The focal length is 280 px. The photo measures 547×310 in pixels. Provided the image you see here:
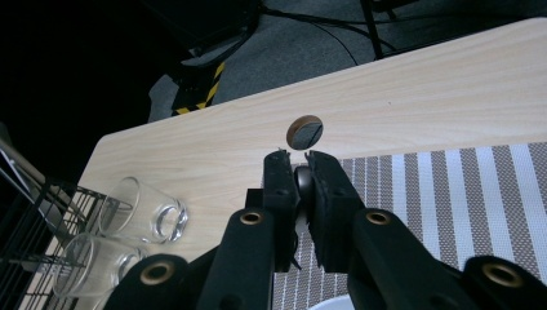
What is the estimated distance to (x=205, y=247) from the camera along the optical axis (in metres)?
0.349

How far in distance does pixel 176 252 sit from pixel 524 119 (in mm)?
399

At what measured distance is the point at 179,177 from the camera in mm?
438

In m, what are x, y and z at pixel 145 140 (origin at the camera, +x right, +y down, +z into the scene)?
(-0.251, -0.028, 0.549)

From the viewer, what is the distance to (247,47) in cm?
169.4

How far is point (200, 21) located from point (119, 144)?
52.34 inches

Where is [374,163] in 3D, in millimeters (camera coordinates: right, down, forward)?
(103, 9, 283)

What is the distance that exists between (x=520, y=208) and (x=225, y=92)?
4.976 feet

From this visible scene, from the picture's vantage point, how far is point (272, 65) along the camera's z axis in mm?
1488

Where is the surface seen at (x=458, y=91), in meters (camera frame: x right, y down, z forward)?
(0.181, -0.062, 0.271)

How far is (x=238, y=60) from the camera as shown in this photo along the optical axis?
1.681 metres

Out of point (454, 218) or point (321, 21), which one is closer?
point (454, 218)

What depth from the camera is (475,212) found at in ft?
0.725

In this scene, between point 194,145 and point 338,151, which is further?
point 194,145

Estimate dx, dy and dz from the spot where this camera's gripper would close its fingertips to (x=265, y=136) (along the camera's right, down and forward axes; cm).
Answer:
(-2.0, -3.1, 27.0)

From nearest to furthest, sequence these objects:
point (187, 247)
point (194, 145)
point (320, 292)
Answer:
point (320, 292)
point (187, 247)
point (194, 145)

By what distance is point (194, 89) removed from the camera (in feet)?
5.868

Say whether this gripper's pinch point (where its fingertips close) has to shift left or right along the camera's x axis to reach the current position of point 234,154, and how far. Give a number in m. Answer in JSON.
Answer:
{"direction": "left", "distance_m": 0.064}

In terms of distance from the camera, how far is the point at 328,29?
1.387 meters

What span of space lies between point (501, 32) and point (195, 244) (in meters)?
0.410

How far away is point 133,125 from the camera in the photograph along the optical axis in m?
1.522

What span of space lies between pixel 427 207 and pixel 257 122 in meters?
0.243

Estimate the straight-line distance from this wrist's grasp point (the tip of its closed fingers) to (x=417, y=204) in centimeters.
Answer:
18.2

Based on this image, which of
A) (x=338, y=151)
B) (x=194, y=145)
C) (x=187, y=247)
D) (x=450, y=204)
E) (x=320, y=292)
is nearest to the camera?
(x=450, y=204)

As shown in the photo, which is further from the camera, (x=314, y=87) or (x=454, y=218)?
(x=314, y=87)

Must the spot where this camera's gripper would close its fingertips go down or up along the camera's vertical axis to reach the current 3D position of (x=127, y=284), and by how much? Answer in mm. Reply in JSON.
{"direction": "down", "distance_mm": 19}

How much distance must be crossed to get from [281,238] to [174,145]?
44.3cm
